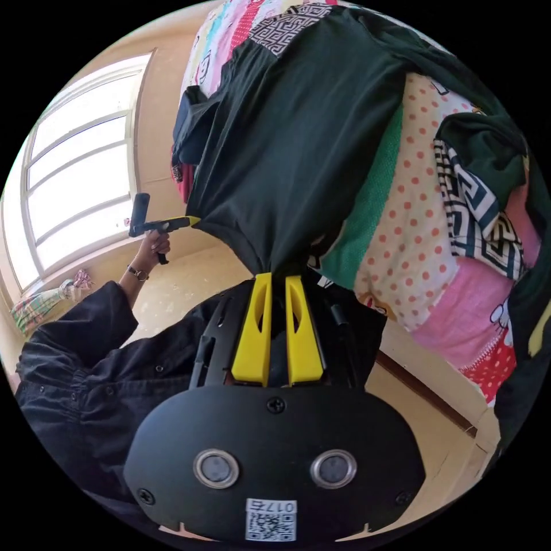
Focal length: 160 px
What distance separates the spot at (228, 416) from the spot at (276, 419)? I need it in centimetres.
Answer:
1.5 centimetres
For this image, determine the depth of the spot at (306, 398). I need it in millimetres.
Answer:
45 millimetres
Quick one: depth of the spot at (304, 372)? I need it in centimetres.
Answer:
6.0 centimetres
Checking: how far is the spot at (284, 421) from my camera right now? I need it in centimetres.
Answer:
3.9 centimetres
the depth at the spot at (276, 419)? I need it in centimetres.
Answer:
3.9 centimetres
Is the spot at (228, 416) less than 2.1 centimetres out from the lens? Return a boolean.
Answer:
false
